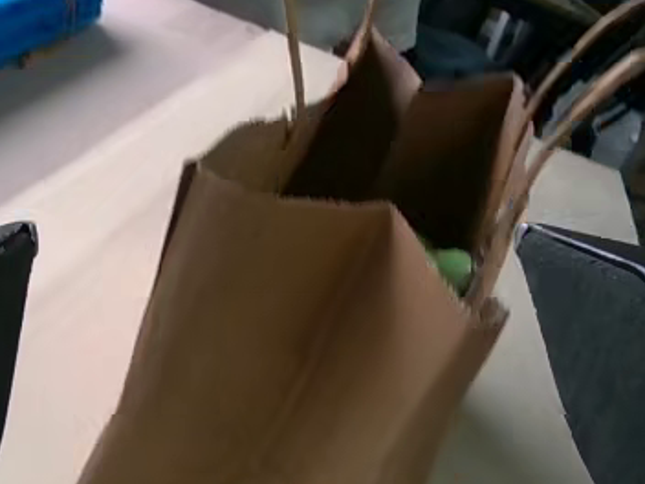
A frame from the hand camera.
How do the surface at <416, 248> and the surface at <585, 255> compare, which is closer to the camera?
=> The surface at <585, 255>.
At what distance from the camera does the surface at <594, 321> appear?
=> The depth is 9.0 cm.
Which has more distance from the camera: the surface at <592, 268> or the surface at <125, 44>?
=> the surface at <125, 44>
What's the distance from my viewpoint to the surface at <0, 429>?
=> 8.3 cm.
depth of the surface at <609, 318>
=> The surface at <609, 318> sits about 8.7 cm away.
